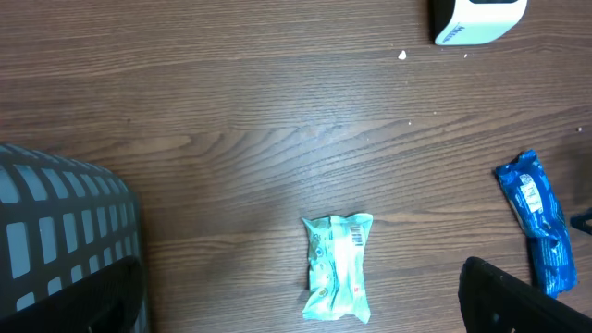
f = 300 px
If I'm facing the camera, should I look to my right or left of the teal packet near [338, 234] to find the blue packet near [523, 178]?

left

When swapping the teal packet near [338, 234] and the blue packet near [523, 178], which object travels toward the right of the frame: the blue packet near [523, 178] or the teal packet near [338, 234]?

the teal packet

